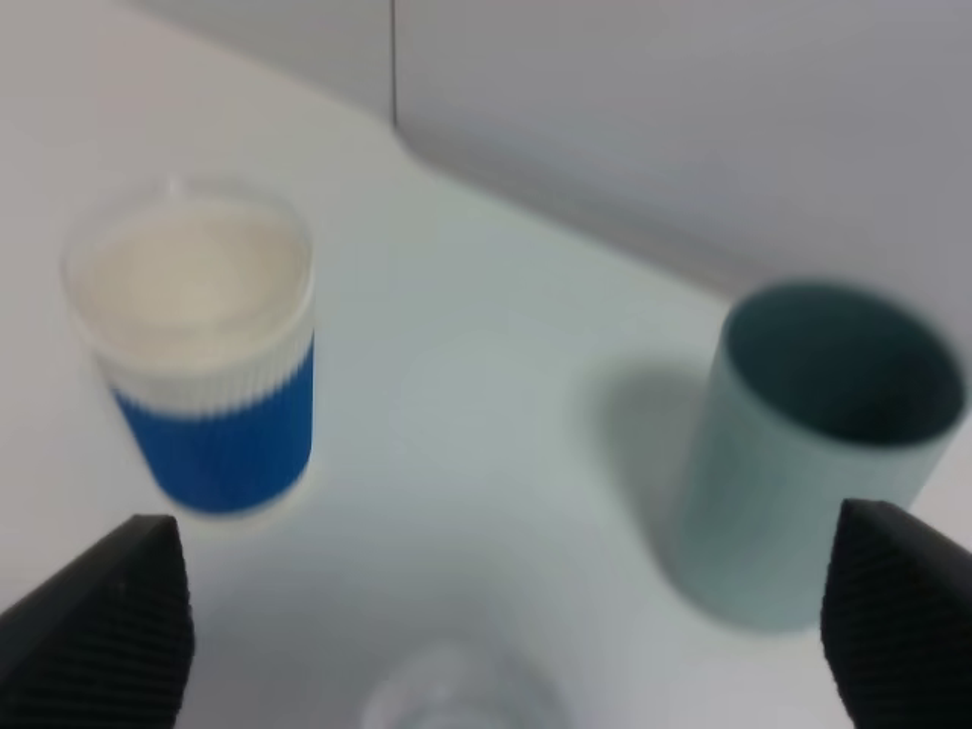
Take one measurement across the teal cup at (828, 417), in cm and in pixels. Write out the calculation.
True span ≈ 12.2 cm
Opposite edges: (767, 629), (865, 293)
Span in the image = √((865 - 767)² + (629 - 293)²) = 350 px
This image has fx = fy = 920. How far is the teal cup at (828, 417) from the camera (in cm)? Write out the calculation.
Distance from the camera = focal length · true span / span in the image = 920 · 12.2 / 350 = 32.1 cm
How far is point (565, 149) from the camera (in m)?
0.489
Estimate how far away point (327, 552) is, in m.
0.342
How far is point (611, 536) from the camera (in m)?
0.355
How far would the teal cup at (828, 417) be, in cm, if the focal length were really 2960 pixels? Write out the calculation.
Distance from the camera = focal length · true span / span in the image = 2960 · 12.2 / 350 = 103.2 cm
